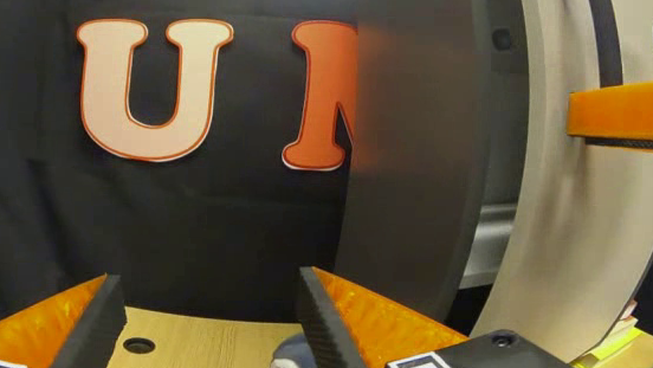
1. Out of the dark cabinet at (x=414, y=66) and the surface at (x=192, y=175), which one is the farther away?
The surface at (x=192, y=175)
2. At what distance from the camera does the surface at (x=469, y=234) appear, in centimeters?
Approx. 27.7 cm
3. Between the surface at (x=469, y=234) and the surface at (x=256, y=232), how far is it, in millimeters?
Approx. 511 mm
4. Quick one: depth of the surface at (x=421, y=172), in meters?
Approx. 0.352 m
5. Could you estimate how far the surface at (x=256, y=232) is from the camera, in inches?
Approx. 28.5 in
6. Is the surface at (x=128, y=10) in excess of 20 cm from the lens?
Yep
